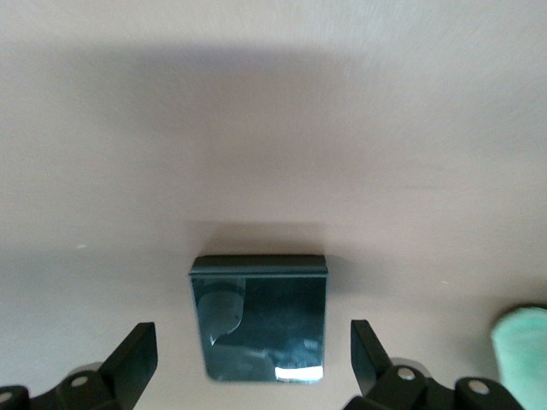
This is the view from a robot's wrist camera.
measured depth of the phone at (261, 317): 6.7 inches.
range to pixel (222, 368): 7.2 inches.
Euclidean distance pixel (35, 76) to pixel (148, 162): 2.2 inches.
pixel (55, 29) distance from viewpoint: 5.2 inches.
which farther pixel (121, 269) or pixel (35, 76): Pixel (121, 269).
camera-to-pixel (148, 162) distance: 6.0 inches.
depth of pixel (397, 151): 5.8 inches.
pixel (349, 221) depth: 6.4 inches.
